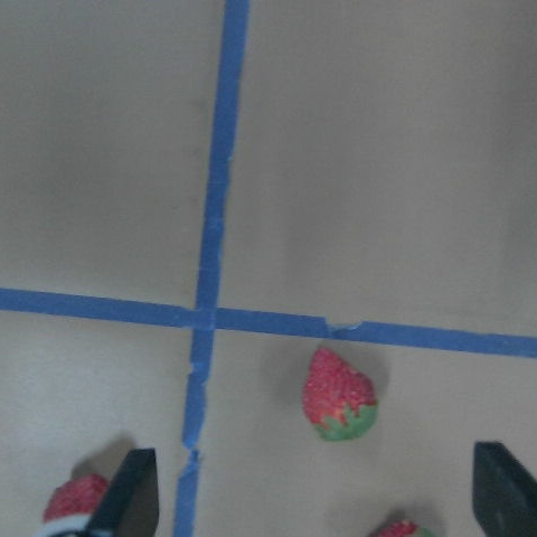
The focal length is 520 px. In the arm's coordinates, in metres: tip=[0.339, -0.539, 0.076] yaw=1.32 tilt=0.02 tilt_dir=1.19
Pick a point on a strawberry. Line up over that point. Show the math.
Strawberry: pixel (339, 394)
Where the gripper would land: (299, 389)
Gap right in the picture ~ 0.016 m
Gap up in the picture ~ 0.003 m
Picture right, in the arm's axes = (cos(yaw), sin(yaw)) = (cos(1.32), sin(1.32)) = (0.248, 0.969)
Picture up, in the arm's axes = (-sin(yaw), cos(yaw)) = (-0.969, 0.248)
Move = gap right * picture right + gap up * picture up = 0.016 * (0.248, 0.969) + 0.003 * (-0.969, 0.248) = (0.001, 0.016) m
Goal = tip + move = (0.339, -0.539) + (0.001, 0.016) = (0.340, -0.523) m
Distance to move = sqrt(0.001**2 + 0.016**2) = 0.016 m
Lined up already (within 0.02 m)? 0.016 < 0.02, so yes
